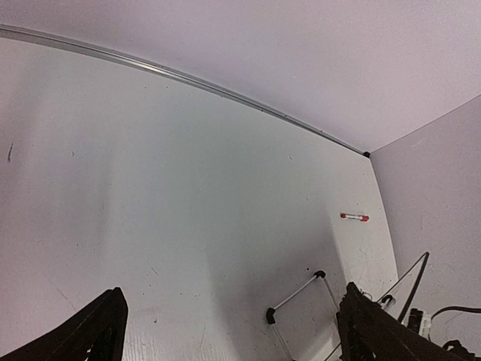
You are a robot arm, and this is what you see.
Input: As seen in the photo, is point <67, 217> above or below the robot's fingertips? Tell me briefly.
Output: In the photo, point <67, 217> is above the robot's fingertips.
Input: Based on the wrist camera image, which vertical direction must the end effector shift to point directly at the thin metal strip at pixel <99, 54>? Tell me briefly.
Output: Should be up.
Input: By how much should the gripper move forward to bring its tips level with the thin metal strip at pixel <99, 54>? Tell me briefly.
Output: Close to 34.2 cm.
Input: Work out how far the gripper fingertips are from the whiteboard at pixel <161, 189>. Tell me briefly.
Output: Approximately 25.9 cm.
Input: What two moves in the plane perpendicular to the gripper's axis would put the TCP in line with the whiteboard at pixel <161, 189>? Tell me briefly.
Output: It's 9.8 cm to the left and 7.2 cm down.
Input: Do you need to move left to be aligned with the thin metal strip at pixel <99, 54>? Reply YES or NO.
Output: YES
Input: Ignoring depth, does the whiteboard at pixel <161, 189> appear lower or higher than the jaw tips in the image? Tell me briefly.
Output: In the image, the whiteboard at pixel <161, 189> appears higher than the jaw tips.
